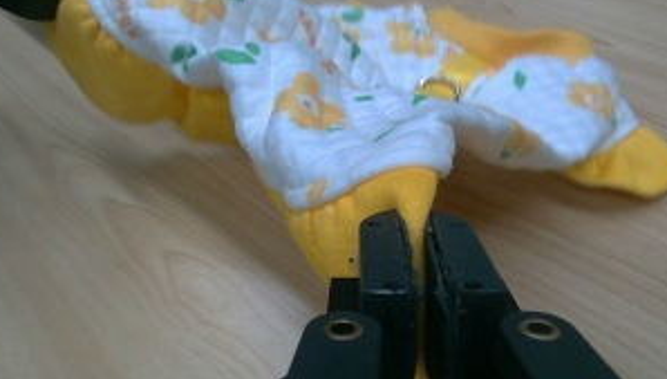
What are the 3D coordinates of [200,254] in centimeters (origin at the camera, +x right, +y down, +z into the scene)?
(-6.0, 3.0, 22.6)

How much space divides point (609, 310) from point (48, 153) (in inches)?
11.86

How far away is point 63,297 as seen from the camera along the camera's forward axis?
219mm

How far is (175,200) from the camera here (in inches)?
9.93

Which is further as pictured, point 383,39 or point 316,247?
point 383,39

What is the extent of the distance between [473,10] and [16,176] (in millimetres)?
307

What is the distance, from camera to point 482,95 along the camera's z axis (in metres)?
0.241

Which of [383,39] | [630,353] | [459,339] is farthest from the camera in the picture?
[383,39]

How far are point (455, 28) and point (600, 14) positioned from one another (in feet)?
0.384

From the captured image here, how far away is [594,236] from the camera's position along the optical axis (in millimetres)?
203

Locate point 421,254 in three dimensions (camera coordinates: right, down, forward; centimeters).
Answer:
(1.9, 1.4, 10.1)

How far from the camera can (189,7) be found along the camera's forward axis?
0.653 ft

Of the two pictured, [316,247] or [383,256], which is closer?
[383,256]

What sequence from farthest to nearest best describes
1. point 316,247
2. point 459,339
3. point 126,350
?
point 126,350 → point 316,247 → point 459,339

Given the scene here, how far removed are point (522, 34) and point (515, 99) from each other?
0.055 m

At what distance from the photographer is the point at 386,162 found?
0.122 metres

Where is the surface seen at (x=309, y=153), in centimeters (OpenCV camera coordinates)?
(-0.7, -1.0, 14.5)

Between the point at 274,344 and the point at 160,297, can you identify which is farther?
the point at 160,297

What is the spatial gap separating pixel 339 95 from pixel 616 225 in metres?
0.134

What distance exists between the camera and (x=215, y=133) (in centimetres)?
23.4

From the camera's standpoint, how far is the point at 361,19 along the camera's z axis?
297mm

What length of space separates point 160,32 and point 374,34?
0.432 feet

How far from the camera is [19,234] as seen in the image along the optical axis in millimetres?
250
